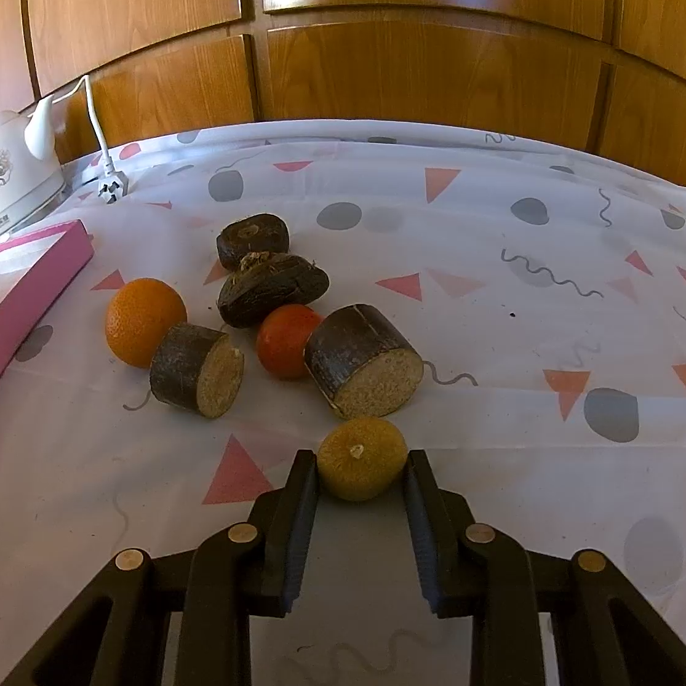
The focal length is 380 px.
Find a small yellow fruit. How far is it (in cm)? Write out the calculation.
Position in the image: (362, 454)
Opposite edges: (329, 490), (393, 425)
Apparent size = √((393 - 329)² + (490 - 425)²) = 91 px
Physical size ≈ 2.8 cm
Distance from the camera = focal length · physical size / apparent size = 380 · 2.8 / 91 = 11.7 cm
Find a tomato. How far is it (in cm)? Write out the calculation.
Position in the image: (283, 332)
Opposite edges: (275, 376), (296, 304)
Apparent size = √((296 - 275)² + (376 - 304)²) = 75 px
Physical size ≈ 3.0 cm
Distance from the camera = focal length · physical size / apparent size = 380 · 3.0 / 75 = 15.2 cm
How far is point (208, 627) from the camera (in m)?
0.050
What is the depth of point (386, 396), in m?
0.131
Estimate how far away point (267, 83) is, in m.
0.333
